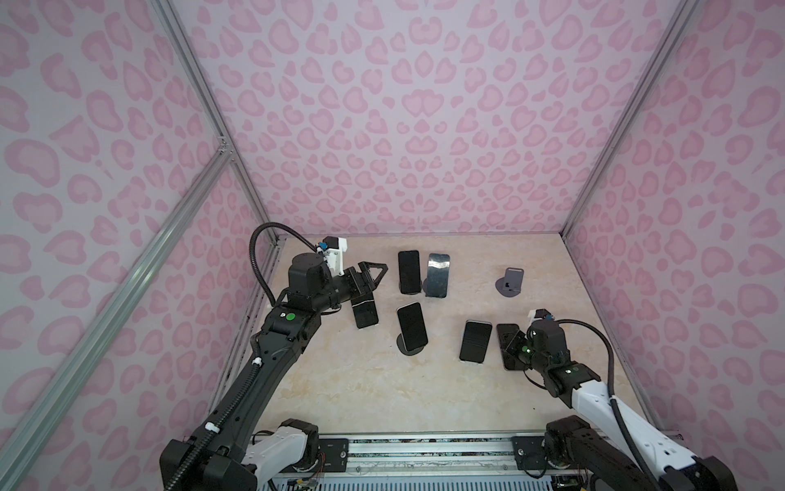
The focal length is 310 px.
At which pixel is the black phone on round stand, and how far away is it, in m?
(411, 317), 0.837 m
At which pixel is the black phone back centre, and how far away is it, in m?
(409, 262), 0.995 m
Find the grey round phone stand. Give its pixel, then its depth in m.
(510, 285), 1.020 m
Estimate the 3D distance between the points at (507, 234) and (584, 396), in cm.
77.3
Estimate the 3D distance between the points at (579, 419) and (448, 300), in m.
0.483
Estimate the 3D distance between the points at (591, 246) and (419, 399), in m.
0.833
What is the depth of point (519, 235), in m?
1.237
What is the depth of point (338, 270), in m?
0.653
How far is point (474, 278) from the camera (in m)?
1.095
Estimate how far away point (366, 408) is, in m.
0.822
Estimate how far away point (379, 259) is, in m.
1.161
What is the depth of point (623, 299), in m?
0.974
